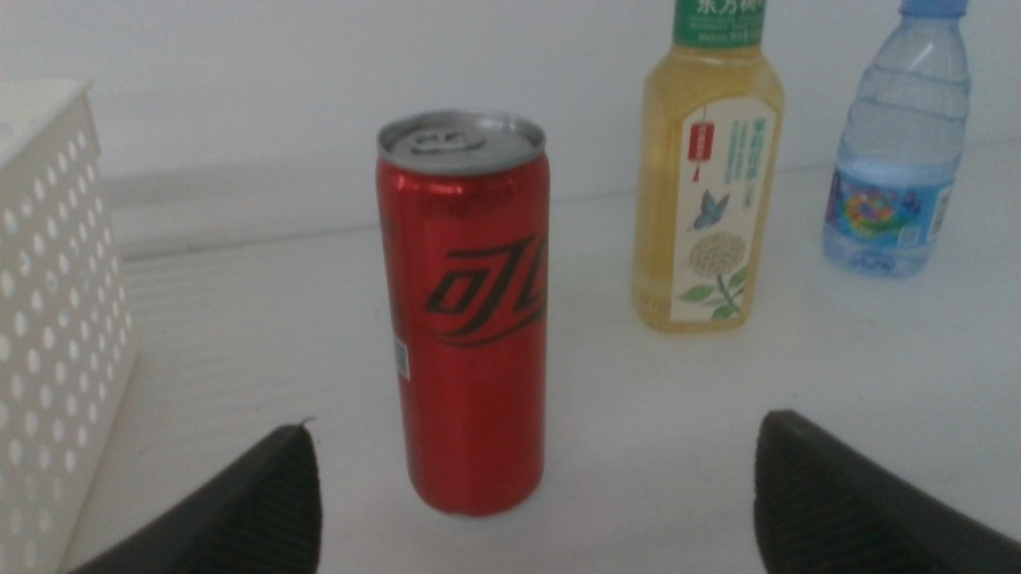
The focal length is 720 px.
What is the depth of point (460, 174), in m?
0.208
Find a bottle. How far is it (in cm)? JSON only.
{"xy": [902, 141], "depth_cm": 39.2}
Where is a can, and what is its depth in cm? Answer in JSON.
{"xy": [463, 166], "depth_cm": 20.7}
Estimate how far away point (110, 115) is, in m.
0.459
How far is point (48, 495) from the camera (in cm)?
26.4
